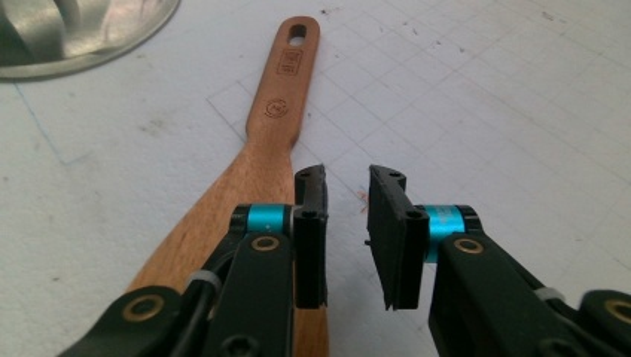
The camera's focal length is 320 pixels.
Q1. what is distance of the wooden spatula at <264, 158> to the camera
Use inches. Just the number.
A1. 5.5

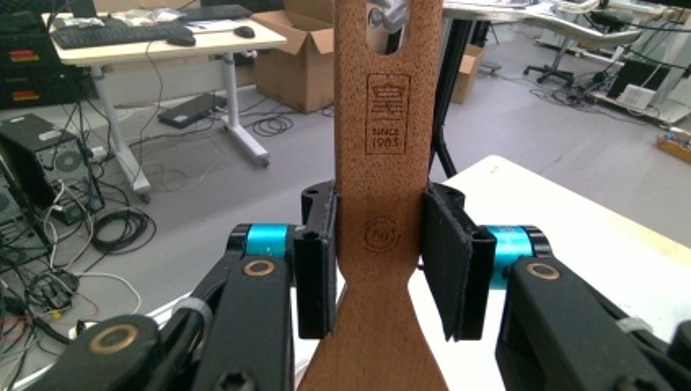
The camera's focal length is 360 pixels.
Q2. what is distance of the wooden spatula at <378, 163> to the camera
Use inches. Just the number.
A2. 3.6

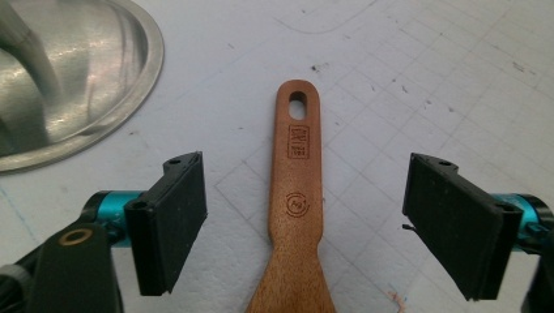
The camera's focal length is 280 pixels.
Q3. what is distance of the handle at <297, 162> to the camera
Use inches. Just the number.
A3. 5.5

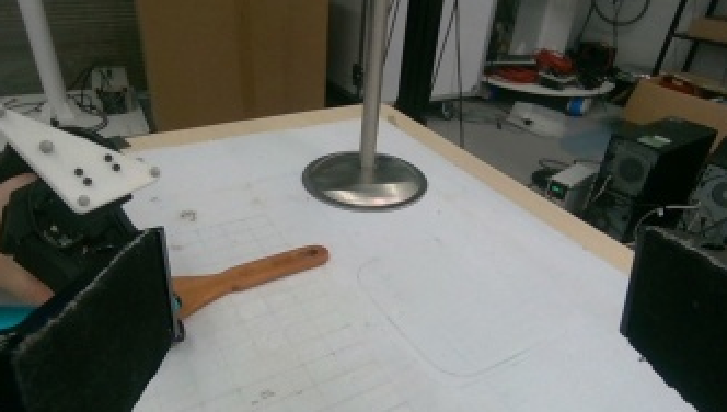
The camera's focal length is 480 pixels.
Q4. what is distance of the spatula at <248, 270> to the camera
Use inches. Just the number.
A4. 15.5

